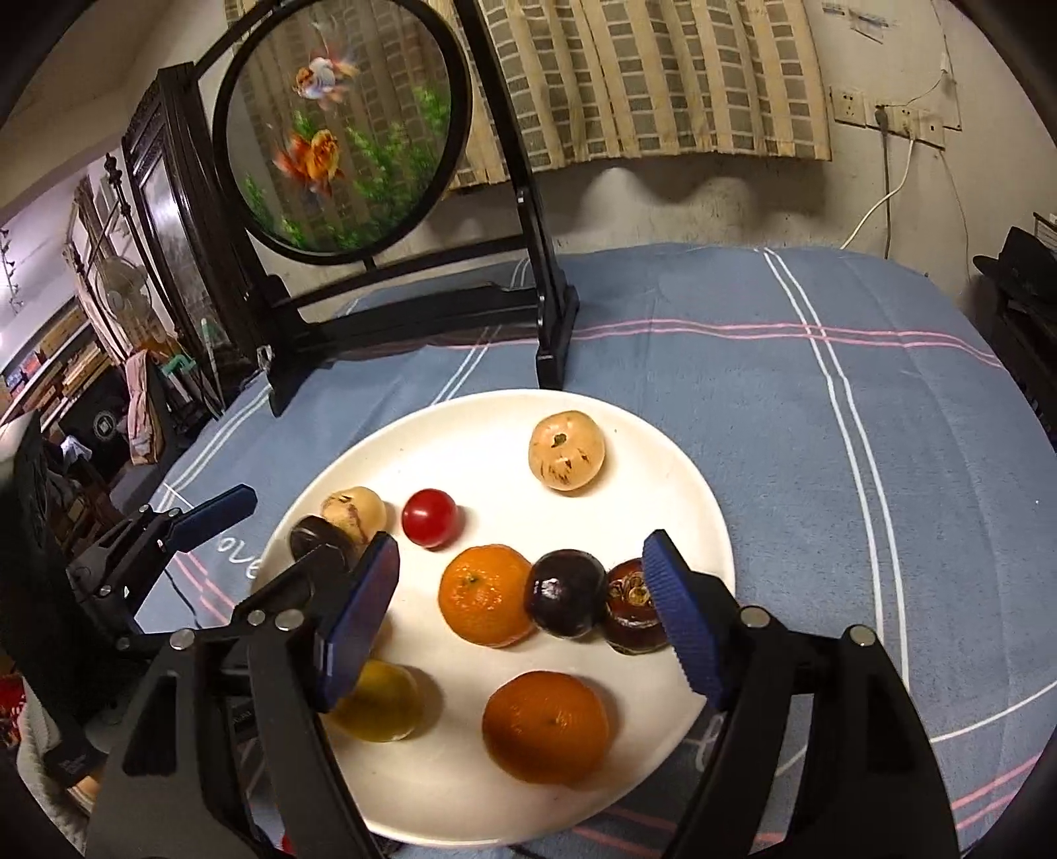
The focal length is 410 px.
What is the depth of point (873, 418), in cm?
18.3
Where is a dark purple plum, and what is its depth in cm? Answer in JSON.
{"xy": [567, 579], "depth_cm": 14.2}
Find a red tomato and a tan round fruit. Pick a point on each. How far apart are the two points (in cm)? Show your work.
Red tomato: at (431, 520), depth ≈ 20.9 cm
Tan round fruit: at (567, 445), depth ≈ 21.3 cm
Gap across the image ≈ 8.2 cm
Depth gap = 21.3 - 20.9 = 0.4 cm
Total distance = √(gap across the image² + depth gap²) = √(8.2² + 0.4²) = 8.2 cm
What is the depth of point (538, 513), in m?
0.221
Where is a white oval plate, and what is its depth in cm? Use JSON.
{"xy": [456, 439], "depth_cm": 26.9}
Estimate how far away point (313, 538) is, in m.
0.192
